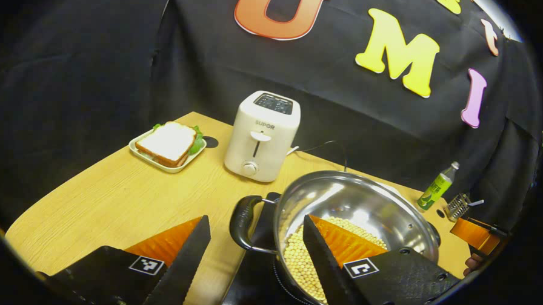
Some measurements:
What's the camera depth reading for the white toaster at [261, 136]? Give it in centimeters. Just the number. 32.8
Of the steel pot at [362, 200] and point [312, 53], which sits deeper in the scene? point [312, 53]
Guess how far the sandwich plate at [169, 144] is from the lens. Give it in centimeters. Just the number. 32.4
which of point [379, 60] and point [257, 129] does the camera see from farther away point [379, 60]
